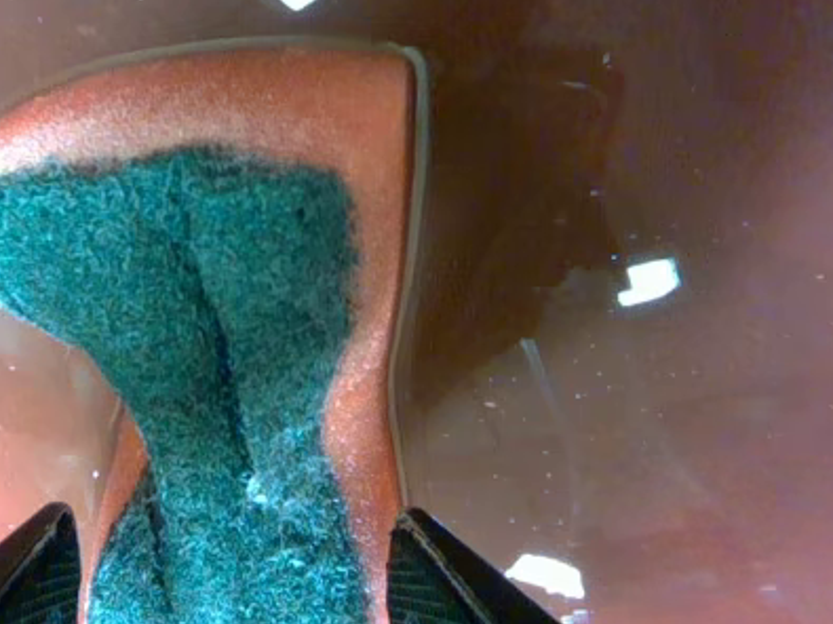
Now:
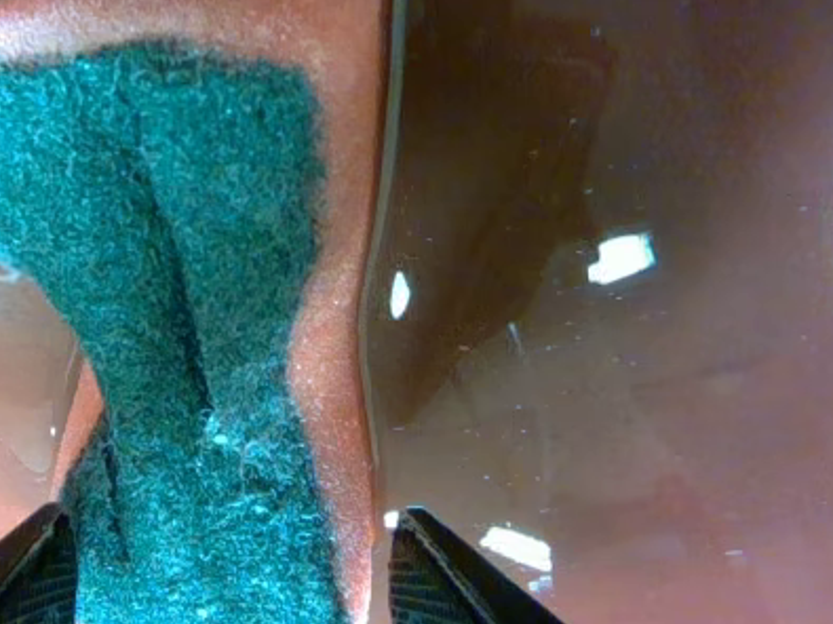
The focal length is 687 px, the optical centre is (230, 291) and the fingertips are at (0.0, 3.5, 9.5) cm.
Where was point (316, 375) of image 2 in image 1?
[348, 434]
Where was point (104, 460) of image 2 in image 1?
[148, 515]
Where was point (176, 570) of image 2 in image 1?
[218, 622]
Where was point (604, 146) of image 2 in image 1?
[624, 171]
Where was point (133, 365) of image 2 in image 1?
[182, 436]
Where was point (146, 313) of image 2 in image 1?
[194, 388]
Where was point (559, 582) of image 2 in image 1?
[595, 617]
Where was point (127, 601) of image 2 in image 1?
out of view
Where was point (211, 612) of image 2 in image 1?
out of view
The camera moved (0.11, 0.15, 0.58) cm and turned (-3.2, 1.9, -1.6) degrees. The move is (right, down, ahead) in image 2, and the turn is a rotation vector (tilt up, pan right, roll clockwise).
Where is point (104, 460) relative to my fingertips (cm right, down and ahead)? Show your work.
Match in image 1: (148, 515)
Lens distortion: small
With the camera's turn undone = (148, 515) rotated by (3.2, -1.9, 1.6) degrees = (121, 472)
Parallax in x = 121 − 104 = 17 px
Pixels from centre = 121 − 230 = -109 px
Depth = (focal length × move right − pixels from centre × move ahead) / parallax = (687 × 0.11 − (-109) × 0.58) / 17 = (75.57 − (-63.22)) / 17 = 138.79 / 17 = 8.2 cm
Right of the camera = (x − centre x) × depth / focal length = (104 − 230) × 8.2 / 687 = -1.5 cm
Down from the camera = (y − centre y) × depth / focal length = (460 − 291) × 8.2 / 687 = 2.0 cm
From the fingertips = (right, down, depth) − fingertips = (-1.5, 2.0, 8.2) − (0.0, 3.5, 9.5) = (-1.5, -1.5, -1.3) cm
If I closed now, would that point be between the fingertips? no
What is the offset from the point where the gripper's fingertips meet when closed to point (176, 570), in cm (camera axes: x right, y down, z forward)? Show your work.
Match in image 1: (218, 622)
Lens distortion: small
With the camera's turn undone = (218, 622) rotated by (3.2, -1.9, 1.6) degrees = (187, 576)
Parallax in x = 187 − 176 = 11 px
Pixels from centre = 187 − 230 = -43 px
Depth = (focal length × move right − pixels from centre × move ahead) / parallax = (687 × 0.11 − (-43) × 0.58) / 11 = (75.57 − (-24.94)) / 11 = 100.51 / 11 = 9.1 cm
Right of the camera = (x − centre x) × depth / focal length = (176 − 230) × 9.1 / 687 = -0.7 cm
Down from the camera = (y − centre y) × depth / focal length = (570 − 291) × 9.1 / 687 = 3.7 cm
From the fingertips = (right, down, depth) − fingertips = (-0.7, 3.7, 9.1) − (0.0, 3.5, 9.5) = (-0.7, 0.2, -0.4) cm
If I closed now, would that point be between the fingertips? yes
